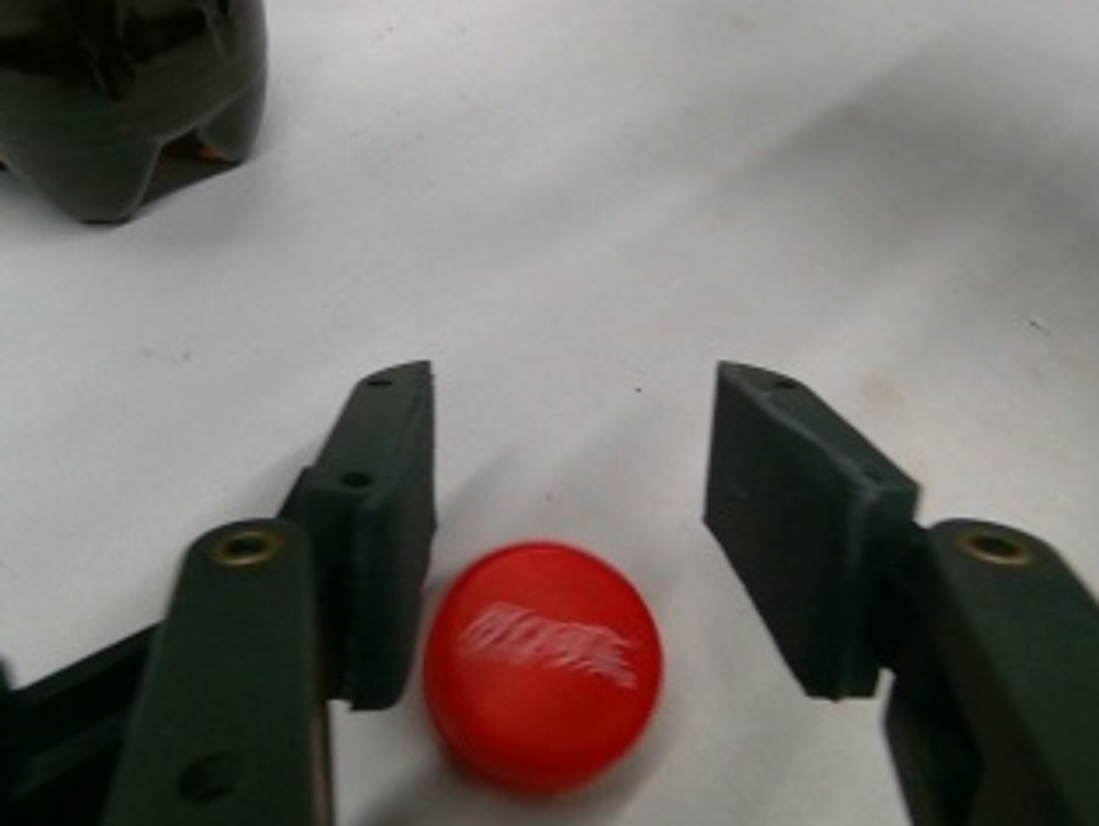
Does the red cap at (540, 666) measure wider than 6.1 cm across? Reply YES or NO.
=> NO
